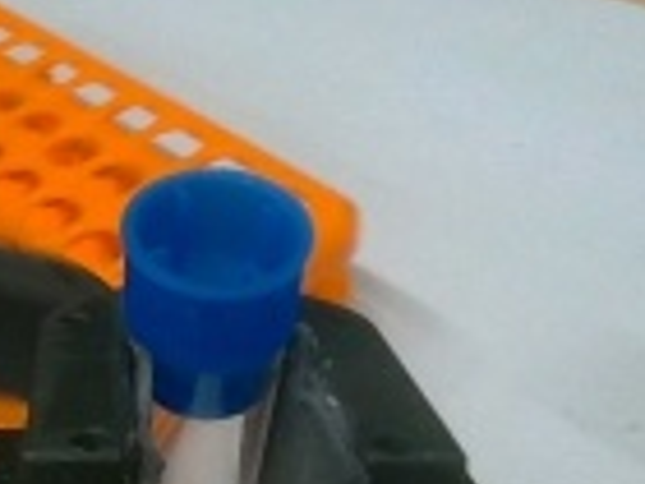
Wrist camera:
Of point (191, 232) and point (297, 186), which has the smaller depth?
Point (191, 232)
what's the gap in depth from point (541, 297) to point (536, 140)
About 6.1 cm
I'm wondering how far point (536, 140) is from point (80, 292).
About 26.5 cm
